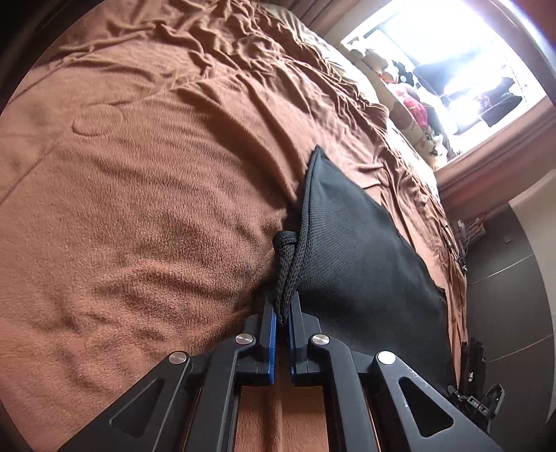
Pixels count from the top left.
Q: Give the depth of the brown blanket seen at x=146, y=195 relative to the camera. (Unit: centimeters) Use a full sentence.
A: Relative to the camera, the brown blanket seen at x=146, y=195 sits at a depth of 12.7 cm.
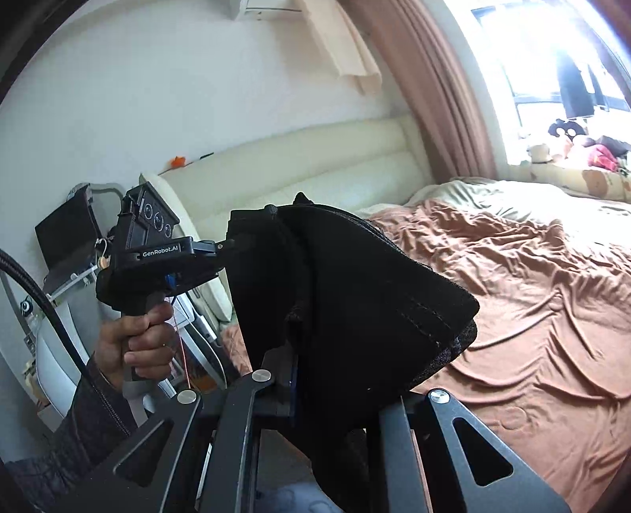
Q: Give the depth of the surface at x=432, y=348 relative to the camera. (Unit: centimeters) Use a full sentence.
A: Relative to the camera, the surface at x=432, y=348 sits at a depth of 6.7 cm.
